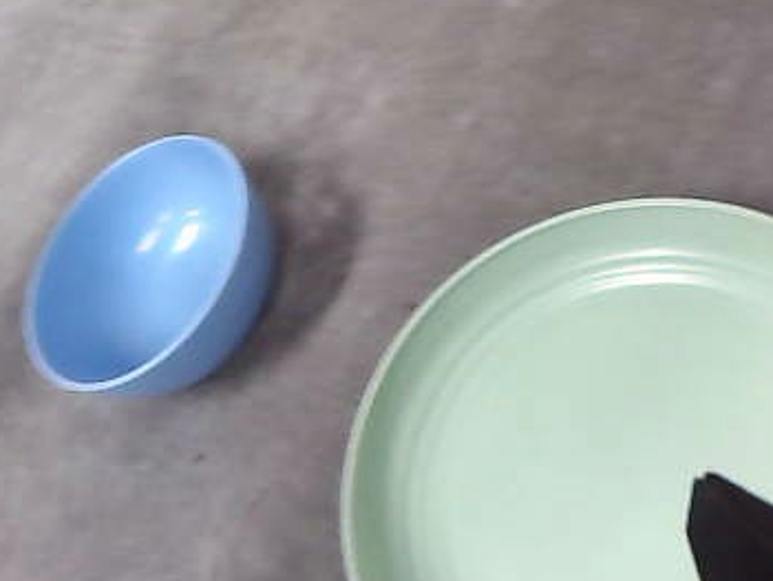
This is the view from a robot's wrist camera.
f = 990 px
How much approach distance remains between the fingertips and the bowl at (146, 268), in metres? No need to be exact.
0.39
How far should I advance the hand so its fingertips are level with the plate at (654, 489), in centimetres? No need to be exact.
18
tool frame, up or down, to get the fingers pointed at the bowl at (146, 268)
down
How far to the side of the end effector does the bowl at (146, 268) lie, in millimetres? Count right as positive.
-93
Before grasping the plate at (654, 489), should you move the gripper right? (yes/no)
Yes
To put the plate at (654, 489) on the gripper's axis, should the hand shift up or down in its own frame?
down
